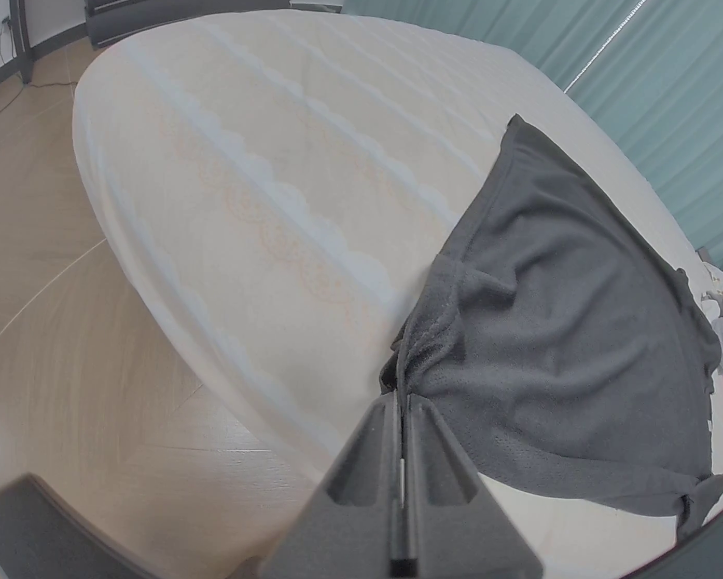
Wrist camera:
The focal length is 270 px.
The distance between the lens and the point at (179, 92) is 5.8 inches.
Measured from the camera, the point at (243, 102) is 6.3 inches away.
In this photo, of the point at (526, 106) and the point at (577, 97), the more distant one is the point at (577, 97).
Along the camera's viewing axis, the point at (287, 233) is 5.3 inches out.
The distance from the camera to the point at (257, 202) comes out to 5.4 inches.
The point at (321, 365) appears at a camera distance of 4.8 inches.
